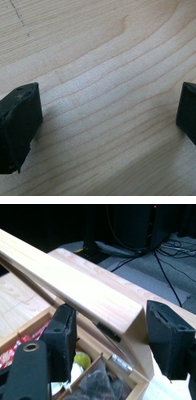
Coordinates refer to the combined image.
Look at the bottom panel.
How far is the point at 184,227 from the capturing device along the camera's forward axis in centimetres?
189.1

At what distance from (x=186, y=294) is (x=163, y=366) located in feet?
4.689

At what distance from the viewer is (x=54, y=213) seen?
138.6 cm

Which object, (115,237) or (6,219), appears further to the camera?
(115,237)

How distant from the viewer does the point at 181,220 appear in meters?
1.873

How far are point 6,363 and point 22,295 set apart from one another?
0.243 metres

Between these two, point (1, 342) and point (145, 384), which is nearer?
point (145, 384)

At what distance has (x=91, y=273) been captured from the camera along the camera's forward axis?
0.548m

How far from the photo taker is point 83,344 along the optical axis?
1.010 feet

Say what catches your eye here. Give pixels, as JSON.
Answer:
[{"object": "lid", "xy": [87, 295]}]

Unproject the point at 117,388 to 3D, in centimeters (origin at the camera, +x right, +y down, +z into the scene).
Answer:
(2.9, 13.0, 26.4)

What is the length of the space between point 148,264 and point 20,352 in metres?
1.702

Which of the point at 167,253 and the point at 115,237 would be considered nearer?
the point at 115,237

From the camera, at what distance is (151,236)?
161.3 centimetres

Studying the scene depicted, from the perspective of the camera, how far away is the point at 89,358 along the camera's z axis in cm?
30.7

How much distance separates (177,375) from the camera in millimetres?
77

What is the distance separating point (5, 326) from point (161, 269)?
1437mm

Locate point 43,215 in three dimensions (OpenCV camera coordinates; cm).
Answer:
(-40.7, -65.3, 132.2)
